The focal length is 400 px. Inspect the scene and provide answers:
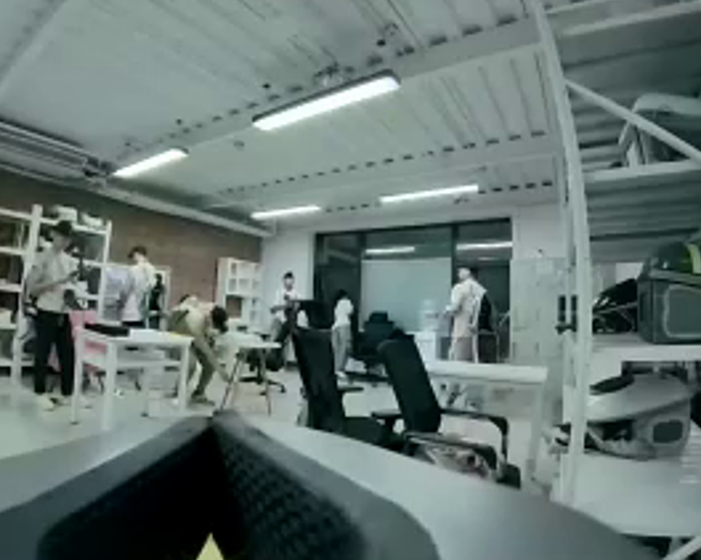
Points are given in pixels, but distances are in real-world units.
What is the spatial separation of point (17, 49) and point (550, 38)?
10.737 ft

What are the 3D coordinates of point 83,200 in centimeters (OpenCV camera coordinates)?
(-339.7, -98.2, 432.3)

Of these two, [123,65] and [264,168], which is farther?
[264,168]

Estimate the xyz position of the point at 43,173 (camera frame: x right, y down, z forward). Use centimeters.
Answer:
(-373.0, -126.4, 385.9)

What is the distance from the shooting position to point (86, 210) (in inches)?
171.67

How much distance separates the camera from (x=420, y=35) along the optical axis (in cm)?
246.4

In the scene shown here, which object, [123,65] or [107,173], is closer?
[123,65]

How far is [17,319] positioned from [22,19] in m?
3.087

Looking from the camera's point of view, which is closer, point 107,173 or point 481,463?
point 481,463

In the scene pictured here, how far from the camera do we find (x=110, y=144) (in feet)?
12.878

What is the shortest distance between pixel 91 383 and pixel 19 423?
4.748 feet

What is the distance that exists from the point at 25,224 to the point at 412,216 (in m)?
4.834

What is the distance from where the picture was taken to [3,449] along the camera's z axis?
1800 mm

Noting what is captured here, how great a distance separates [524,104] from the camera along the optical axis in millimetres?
3440

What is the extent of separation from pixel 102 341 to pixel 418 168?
3.756 metres

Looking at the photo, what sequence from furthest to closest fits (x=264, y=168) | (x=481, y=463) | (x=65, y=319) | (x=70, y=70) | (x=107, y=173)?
(x=264, y=168) → (x=107, y=173) → (x=65, y=319) → (x=70, y=70) → (x=481, y=463)

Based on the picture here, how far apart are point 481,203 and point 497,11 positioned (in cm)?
326.9

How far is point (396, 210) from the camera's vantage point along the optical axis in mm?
5432

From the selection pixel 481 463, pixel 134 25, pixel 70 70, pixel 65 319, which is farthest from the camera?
pixel 65 319

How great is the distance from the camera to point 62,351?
2.883 m

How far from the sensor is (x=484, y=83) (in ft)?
10.143

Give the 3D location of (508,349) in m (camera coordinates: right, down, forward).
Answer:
(2.055, 0.900, 5.416)

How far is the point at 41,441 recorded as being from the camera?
6.889ft
